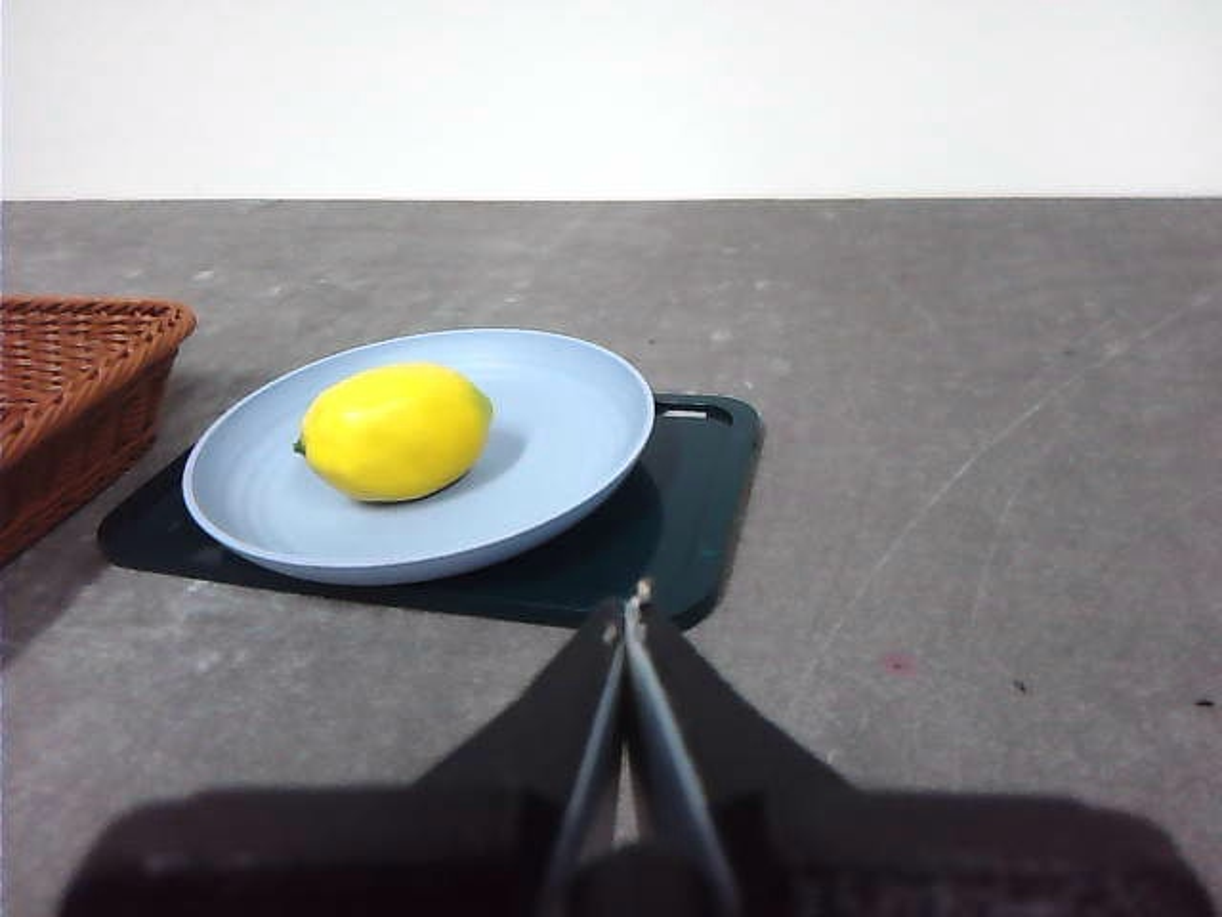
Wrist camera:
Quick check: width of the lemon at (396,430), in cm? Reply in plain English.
Close to 7.4 centimeters.
